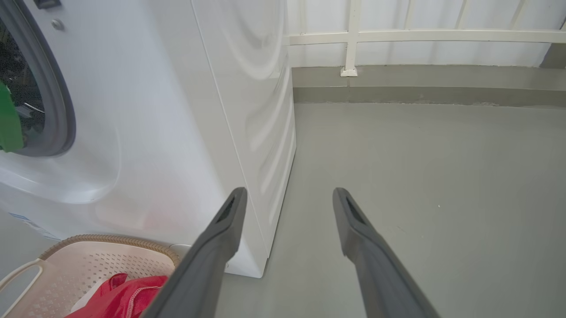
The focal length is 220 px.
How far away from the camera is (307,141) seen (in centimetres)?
80.6

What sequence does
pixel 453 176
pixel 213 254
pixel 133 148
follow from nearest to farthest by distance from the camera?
pixel 213 254 < pixel 133 148 < pixel 453 176

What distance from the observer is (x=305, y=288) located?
0.44 metres

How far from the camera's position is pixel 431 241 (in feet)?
1.59

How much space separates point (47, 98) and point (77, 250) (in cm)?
32.5

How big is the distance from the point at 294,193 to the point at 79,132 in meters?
0.48

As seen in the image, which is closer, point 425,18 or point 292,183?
point 292,183

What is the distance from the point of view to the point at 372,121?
86.5cm

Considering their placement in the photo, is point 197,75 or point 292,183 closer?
point 197,75

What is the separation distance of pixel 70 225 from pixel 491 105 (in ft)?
4.70

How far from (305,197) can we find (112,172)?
444 mm

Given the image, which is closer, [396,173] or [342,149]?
[396,173]

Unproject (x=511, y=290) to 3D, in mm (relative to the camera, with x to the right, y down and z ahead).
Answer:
(447, 219, 393)

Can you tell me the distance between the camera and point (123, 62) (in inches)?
6.24

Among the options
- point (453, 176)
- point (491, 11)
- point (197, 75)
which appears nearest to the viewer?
point (197, 75)

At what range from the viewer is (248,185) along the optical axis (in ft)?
1.06

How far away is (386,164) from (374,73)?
0.59m

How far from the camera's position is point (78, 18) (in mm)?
157

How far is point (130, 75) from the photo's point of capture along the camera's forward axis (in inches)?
6.52

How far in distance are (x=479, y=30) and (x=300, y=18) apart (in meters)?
0.73

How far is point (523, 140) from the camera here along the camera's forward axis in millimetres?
696

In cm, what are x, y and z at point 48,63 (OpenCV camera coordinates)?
(-22.2, -10.9, 19.4)

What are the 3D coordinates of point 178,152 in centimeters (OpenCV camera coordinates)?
(-10.3, -2.5, 21.6)
